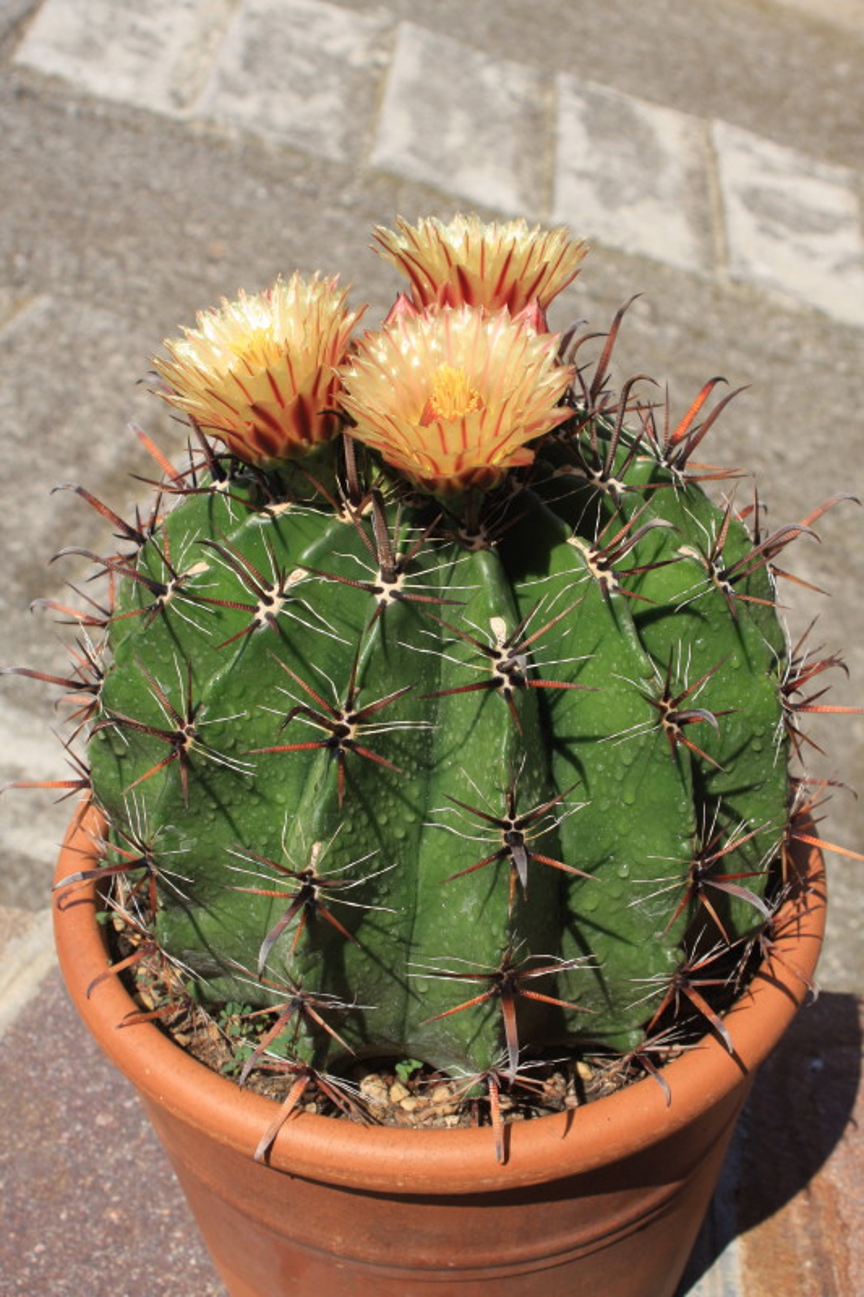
What's the grasp width for the yellow cactus flower at 454,396 (centimeters)? Answer in JSON. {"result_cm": 5}
Compute the norm of the vector from the yellow cactus flower at 454,396 to the clay pot rim at 436,1150. Measure in centimeters. Answer in JSON. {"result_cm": 19}
How far is the clay pot rim at 436,1150 from where the picture was taken (centimeters)? Answer in JSON. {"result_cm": 49}
